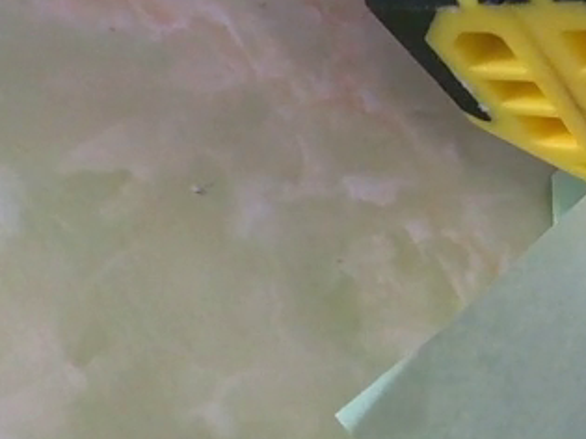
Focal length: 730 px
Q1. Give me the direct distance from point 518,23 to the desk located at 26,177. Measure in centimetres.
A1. Approx. 10.3 centimetres.

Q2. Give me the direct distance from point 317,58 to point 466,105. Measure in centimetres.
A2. Approx. 5.8 centimetres.

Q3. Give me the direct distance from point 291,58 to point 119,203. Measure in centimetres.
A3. Approx. 5.5 centimetres.

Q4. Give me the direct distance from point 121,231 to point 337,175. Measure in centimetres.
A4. Approx. 4.9 centimetres.

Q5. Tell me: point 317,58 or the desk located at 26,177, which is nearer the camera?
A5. The desk located at 26,177.

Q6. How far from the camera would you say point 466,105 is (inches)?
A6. Approx. 5.2 inches.

